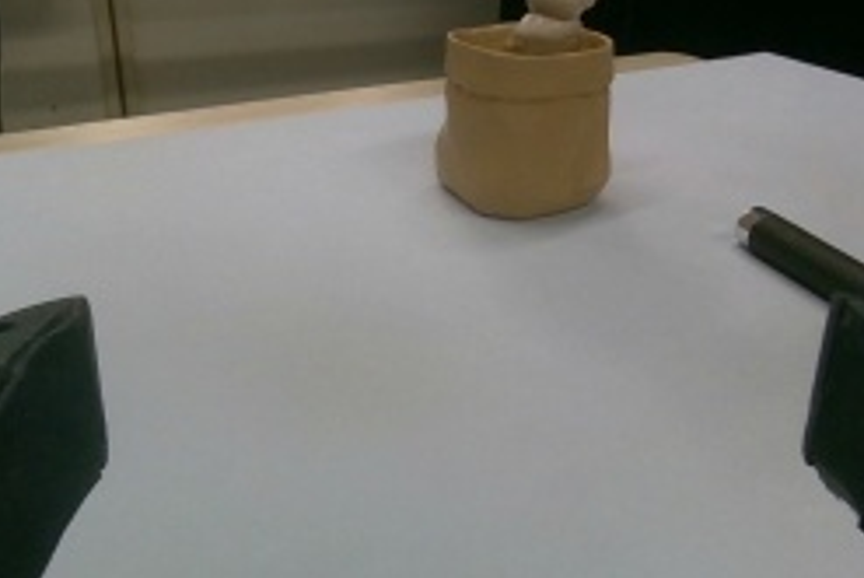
- Determine whether the tan cup is narrower than 170 millimeters.
- Yes
- Give me the depth of the tan cup. (Unit: millimeters) A rough figure will do.
- Its depth is about 332 millimeters.
